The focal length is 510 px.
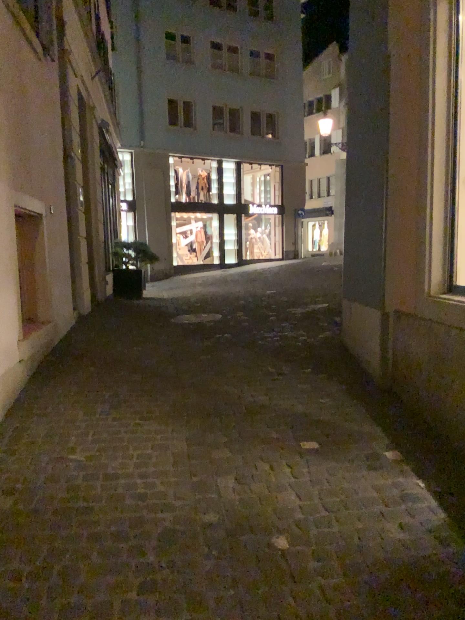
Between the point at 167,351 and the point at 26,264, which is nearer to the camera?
the point at 26,264

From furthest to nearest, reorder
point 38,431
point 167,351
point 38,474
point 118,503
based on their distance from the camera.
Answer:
point 167,351
point 38,431
point 38,474
point 118,503

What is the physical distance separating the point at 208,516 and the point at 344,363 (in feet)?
7.95

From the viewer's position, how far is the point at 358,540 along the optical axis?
2211 millimetres

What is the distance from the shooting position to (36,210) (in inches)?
173

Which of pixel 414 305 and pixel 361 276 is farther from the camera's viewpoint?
pixel 361 276

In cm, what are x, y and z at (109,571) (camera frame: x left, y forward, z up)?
(48, 202, -106)

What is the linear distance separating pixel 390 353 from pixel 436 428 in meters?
0.83

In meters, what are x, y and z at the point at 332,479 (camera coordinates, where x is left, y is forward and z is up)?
(-0.52, 2.68, -0.92)

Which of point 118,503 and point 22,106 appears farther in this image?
point 22,106

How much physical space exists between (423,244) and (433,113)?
0.83 metres

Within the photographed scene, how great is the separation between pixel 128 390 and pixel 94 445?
3.03ft

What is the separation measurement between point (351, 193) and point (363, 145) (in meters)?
0.43

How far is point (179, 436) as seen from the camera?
3.22 metres

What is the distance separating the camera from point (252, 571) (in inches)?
80.4

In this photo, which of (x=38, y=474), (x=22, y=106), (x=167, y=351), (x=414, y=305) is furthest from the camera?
(x=167, y=351)

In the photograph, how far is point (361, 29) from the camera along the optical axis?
428 centimetres

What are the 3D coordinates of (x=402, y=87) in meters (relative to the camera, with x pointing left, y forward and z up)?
(-1.22, 3.66, 1.54)

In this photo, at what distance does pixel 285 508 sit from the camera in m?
2.45

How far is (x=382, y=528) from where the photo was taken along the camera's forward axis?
2.28 m

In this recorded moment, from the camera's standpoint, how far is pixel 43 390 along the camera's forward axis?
3.89m

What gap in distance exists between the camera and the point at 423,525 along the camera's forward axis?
89.9 inches

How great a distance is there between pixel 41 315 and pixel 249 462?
2541mm
